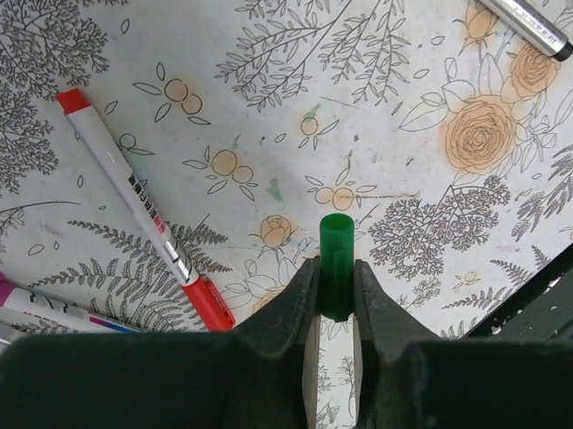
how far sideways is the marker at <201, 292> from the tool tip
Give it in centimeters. left by 7 cm
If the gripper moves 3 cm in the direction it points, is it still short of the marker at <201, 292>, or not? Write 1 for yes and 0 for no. 0
